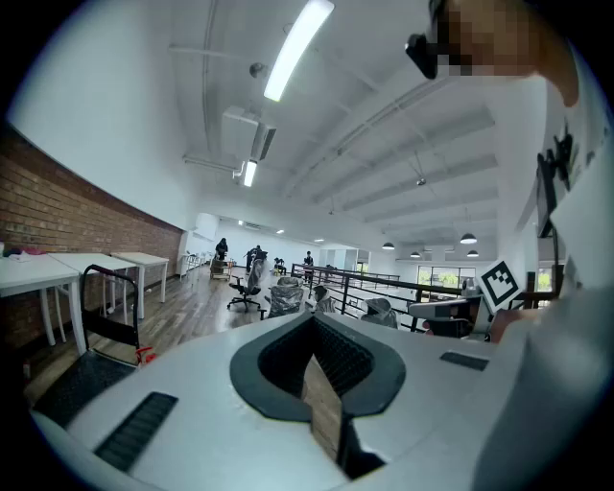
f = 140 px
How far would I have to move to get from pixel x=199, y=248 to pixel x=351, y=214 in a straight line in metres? Just about 6.05 m.
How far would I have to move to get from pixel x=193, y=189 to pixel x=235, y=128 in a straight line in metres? Just about 2.55 m.
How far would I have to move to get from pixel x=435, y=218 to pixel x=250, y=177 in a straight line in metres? Just about 6.02 m.
